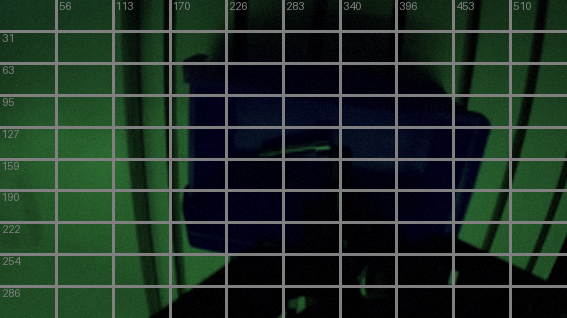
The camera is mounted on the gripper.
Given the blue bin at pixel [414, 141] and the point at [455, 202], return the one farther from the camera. The blue bin at pixel [414, 141]
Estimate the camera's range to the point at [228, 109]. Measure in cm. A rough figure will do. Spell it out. Twenty-seven centimetres
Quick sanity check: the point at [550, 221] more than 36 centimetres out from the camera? No
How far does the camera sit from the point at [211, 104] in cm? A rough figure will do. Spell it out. Twenty-five centimetres
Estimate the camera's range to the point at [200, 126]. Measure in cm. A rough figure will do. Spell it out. Twenty-five centimetres
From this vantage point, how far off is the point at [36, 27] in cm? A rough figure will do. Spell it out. Twenty-six centimetres
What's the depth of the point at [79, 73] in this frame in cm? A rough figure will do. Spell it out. Twenty-seven centimetres
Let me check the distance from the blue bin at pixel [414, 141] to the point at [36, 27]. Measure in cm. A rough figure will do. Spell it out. Twenty-nine centimetres
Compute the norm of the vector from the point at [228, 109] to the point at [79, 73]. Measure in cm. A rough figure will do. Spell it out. Twelve centimetres
